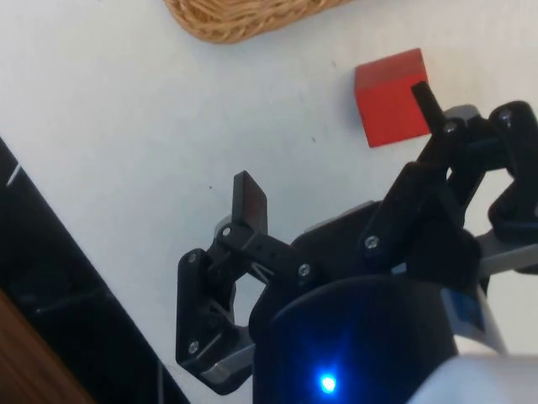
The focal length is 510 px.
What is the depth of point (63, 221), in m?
0.548
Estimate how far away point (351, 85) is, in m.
0.408
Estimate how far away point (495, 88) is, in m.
0.392
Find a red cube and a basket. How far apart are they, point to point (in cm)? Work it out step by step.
Red cube: pixel (391, 115), depth: about 36.5 cm
Basket: pixel (217, 21), depth: about 34.3 cm
Offset across the image: about 13.5 cm
Depth offset = 36.5 - 34.3 = 2.2 cm
Total distance = sqrt(offset across the image^2 + depth offset^2) = sqrt(13.5^2 + 2.2^2) = 13.7 cm
